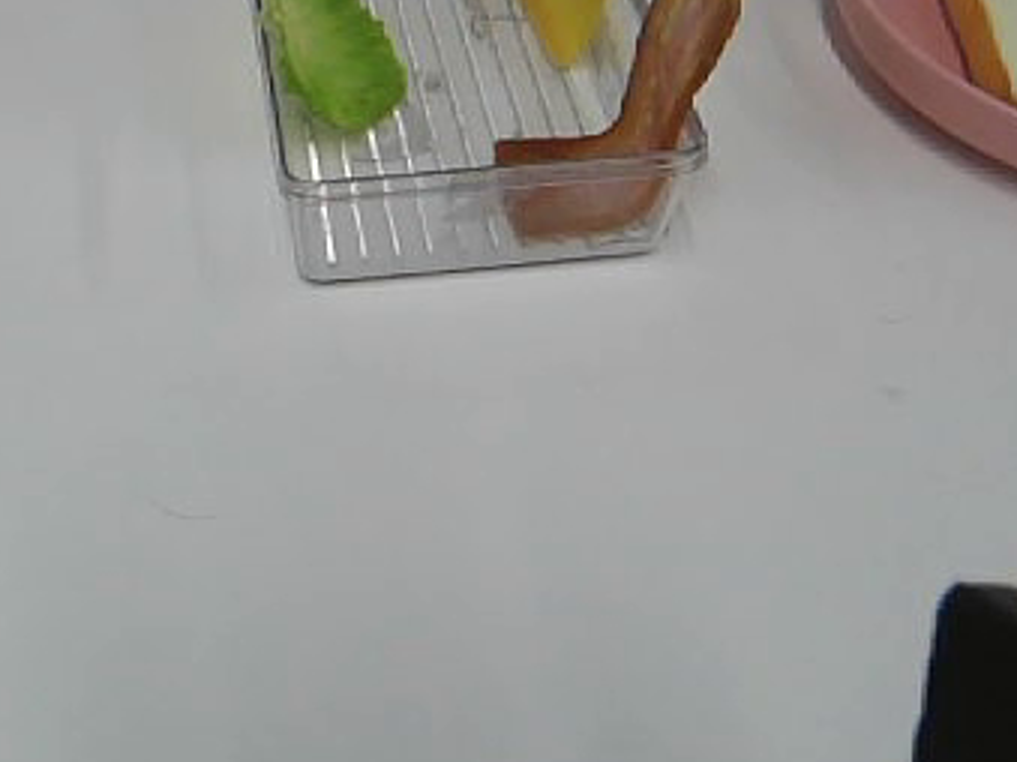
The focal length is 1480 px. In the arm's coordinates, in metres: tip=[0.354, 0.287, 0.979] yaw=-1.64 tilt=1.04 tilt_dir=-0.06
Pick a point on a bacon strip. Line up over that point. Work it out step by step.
Bacon strip: pixel (691, 16)
Going straight down, the gripper lands: below the image
Gap right in the image ≈ 0.115 m
Gap up in the image ≈ 0.310 m
Image right, in the arm's axes = (cos(yaw), sin(yaw)) = (cos(-1.64), sin(-1.64)) = (-0.069, -0.998)
Image up, in the arm's axes = (-sin(yaw), cos(yaw)) = (0.998, -0.069)
Move = gap right · image right + gap up · image up = 0.115 · (-0.069, -0.998) + 0.310 · (0.998, -0.069) = (0.301, -0.136) m
New position = tip + move = (0.354, 0.287) + (0.301, -0.136) = (0.655, 0.151) m
Length of the move = √(0.301² + (-0.136)²) = 0.330 m
Lined up before moving (within 0.02 m)? 0.330 ≥ 0.02, so no
